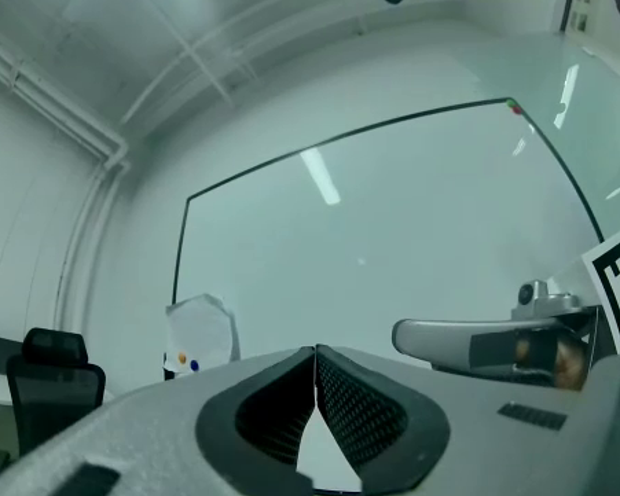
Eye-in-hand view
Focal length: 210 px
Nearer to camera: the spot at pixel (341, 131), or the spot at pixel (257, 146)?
the spot at pixel (341, 131)
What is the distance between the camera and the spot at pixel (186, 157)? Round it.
1.6 metres
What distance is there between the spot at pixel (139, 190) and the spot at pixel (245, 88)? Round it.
1.6 metres
